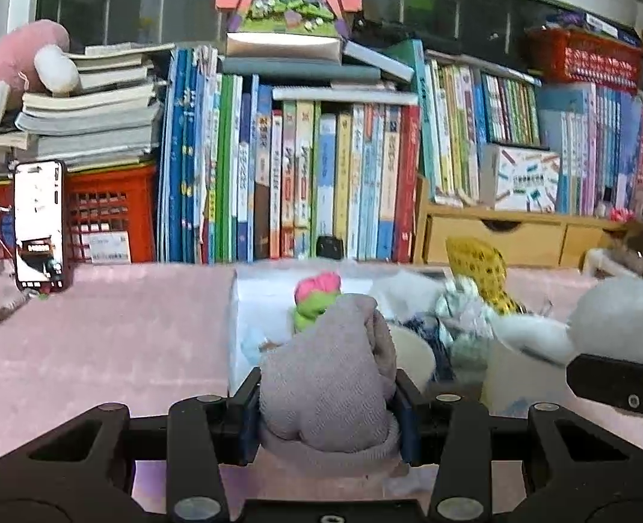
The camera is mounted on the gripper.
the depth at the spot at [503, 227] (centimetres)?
63.1 centimetres
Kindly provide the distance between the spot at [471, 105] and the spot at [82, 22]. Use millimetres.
761 millimetres
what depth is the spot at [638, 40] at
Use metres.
0.620 metres
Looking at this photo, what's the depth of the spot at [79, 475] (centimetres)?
6.1 centimetres
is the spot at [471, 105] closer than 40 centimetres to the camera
no
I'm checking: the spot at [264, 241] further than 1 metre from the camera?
no
